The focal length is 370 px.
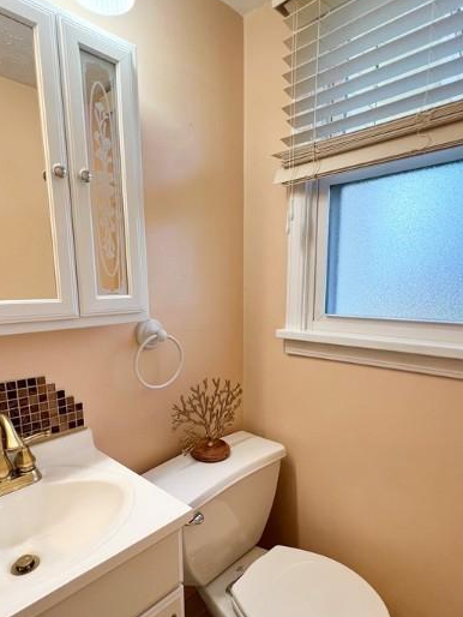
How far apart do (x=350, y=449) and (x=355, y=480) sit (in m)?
0.11

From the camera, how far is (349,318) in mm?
1219

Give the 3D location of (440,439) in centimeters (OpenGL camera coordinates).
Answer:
(58, -37, -99)

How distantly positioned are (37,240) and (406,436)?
1.10 meters

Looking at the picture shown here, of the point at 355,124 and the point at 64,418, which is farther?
the point at 355,124

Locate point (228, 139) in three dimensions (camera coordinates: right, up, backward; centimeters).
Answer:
(-1, 58, -138)

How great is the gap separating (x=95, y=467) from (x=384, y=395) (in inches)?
33.2

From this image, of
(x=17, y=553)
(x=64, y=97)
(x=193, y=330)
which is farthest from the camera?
(x=193, y=330)

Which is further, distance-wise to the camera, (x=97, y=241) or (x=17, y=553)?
(x=97, y=241)

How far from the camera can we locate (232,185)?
1.40 metres

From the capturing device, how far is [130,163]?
999 mm

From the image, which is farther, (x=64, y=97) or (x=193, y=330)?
(x=193, y=330)

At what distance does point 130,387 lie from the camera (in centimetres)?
110

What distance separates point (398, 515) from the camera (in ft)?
3.49

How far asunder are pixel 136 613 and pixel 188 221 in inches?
42.0

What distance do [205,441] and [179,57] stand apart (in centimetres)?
121

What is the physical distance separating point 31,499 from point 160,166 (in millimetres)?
972

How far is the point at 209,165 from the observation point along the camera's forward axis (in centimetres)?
132

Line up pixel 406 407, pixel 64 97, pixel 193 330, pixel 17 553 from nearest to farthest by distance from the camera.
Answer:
1. pixel 17 553
2. pixel 64 97
3. pixel 406 407
4. pixel 193 330

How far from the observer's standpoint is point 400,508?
1.06 m

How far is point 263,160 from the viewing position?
1385 millimetres

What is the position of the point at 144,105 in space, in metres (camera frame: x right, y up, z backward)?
(-0.25, 0.57, -1.13)

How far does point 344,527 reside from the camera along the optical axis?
118cm
